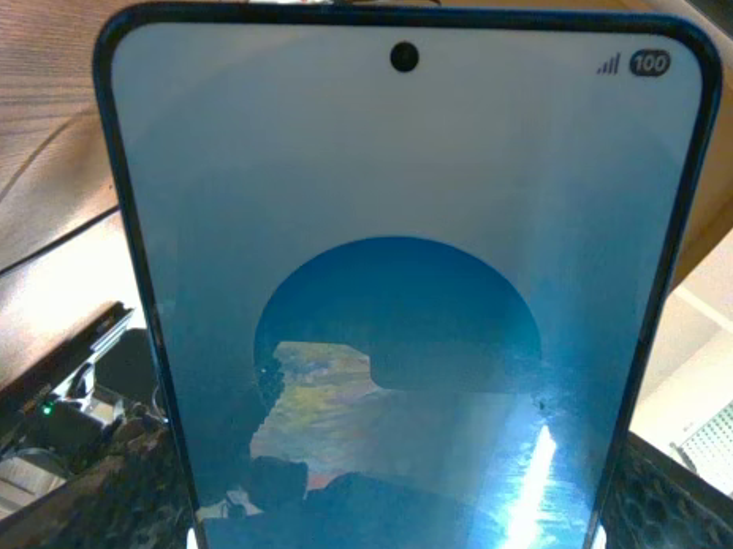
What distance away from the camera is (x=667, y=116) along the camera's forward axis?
62mm

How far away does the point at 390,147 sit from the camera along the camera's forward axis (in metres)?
0.067

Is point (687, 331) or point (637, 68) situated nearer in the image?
point (637, 68)

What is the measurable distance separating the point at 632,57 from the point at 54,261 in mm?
479

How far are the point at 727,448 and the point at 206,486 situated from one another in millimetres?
3427

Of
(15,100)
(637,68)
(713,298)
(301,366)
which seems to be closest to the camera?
(637,68)

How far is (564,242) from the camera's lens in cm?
7.0

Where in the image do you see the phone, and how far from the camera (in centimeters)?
(404,272), 7.4 centimeters

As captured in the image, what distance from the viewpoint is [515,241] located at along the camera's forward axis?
7.0cm

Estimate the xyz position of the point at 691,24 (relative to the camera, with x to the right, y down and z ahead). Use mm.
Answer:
(39, -30, 59)

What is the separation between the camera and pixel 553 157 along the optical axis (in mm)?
65

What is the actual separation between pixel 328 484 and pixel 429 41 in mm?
72

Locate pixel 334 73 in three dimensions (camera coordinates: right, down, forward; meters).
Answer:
(-0.004, -0.025, 0.063)

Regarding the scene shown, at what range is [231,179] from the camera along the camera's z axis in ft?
0.229

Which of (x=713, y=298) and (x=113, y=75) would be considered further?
(x=713, y=298)

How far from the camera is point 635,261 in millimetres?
70

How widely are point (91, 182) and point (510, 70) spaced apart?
0.427 metres

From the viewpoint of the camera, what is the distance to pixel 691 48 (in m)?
0.059
